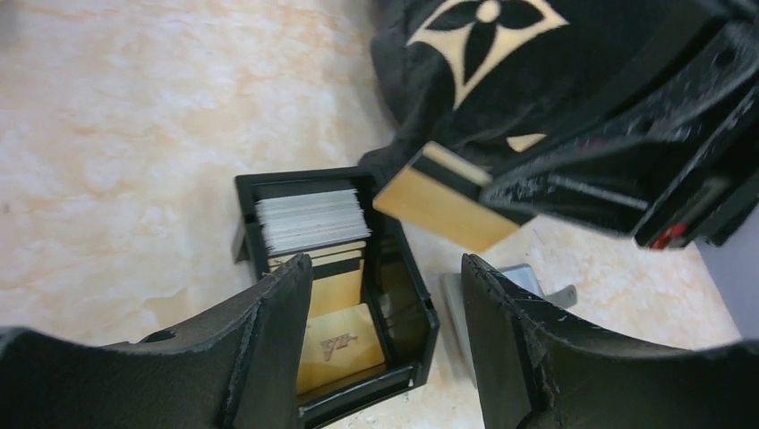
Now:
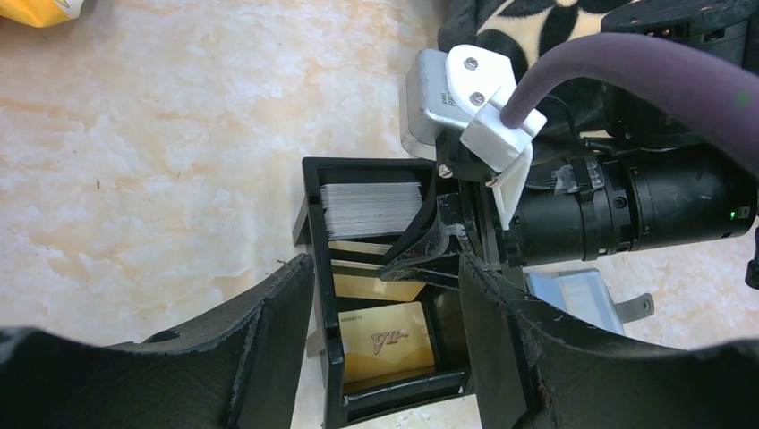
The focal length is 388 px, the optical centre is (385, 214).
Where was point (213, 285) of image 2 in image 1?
[145, 307]
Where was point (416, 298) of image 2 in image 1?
[362, 301]
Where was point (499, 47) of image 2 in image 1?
[427, 59]
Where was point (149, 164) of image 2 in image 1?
[68, 183]
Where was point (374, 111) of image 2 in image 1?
[311, 120]
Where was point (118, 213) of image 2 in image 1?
[32, 237]
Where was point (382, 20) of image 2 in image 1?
[317, 28]
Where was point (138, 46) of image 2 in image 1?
[48, 55]
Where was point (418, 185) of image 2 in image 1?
[354, 192]
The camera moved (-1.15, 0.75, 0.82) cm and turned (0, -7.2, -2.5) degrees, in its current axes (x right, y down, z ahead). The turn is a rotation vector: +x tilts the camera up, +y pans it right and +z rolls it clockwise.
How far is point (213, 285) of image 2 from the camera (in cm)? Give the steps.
Match in image 1: (145, 307)
Lens distortion: small
Without the rotation = (145, 307) rotated by (0, 7.2, 2.5) degrees = (204, 292)
Parallax in x = 204 - 213 = -9 px, too small to triangulate
Estimated depth ≈ 29.1 cm
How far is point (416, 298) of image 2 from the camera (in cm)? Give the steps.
Match in image 1: (362, 301)
Lens distortion: small
Without the rotation = (362, 301) rotated by (0, 7.2, 2.5) degrees = (407, 301)
Parallax in x = 407 - 416 = -9 px, too small to triangulate
Estimated depth ≈ 34.2 cm
